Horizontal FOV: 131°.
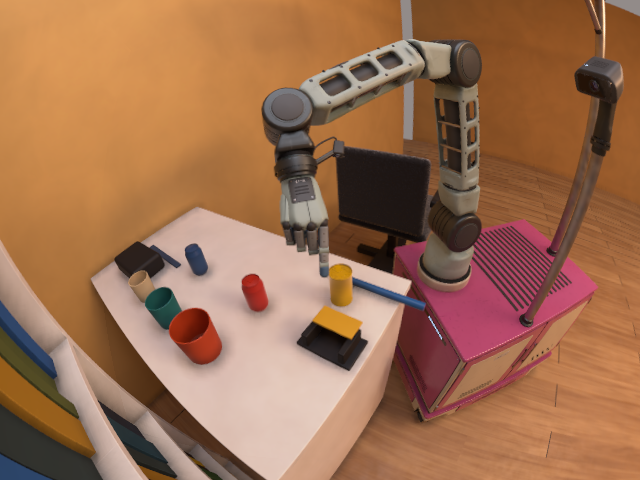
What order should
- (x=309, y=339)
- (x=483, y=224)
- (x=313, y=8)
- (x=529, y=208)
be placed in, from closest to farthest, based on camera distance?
(x=309, y=339) → (x=313, y=8) → (x=483, y=224) → (x=529, y=208)

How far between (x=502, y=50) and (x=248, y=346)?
174.40 inches

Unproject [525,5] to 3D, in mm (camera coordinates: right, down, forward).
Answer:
(2744, -3131, 2047)

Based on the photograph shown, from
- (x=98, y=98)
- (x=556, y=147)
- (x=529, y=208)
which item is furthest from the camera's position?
(x=556, y=147)

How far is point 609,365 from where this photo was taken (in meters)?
0.896

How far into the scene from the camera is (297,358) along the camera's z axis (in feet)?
1.761

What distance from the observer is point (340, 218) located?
156.8 cm

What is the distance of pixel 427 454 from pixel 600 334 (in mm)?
1407

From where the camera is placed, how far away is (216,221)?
1.022m

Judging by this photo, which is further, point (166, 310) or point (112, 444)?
point (166, 310)

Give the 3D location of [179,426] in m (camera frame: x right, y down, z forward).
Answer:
(-0.679, 0.902, 1.024)

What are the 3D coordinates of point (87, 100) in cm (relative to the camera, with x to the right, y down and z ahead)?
(-76.2, -45.7, 61.1)

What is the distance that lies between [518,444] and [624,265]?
2139 millimetres

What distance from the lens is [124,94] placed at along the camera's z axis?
71.7 cm

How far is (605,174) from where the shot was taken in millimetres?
2513

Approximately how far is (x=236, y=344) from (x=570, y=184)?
4431 millimetres

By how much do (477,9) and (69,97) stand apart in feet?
14.689

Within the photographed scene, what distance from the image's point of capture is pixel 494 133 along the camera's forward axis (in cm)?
340.8

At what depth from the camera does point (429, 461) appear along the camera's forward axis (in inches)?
33.14

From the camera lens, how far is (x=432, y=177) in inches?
118.21

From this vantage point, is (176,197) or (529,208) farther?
(529,208)

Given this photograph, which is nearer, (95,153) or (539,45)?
(95,153)

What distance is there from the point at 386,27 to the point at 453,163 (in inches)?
93.75
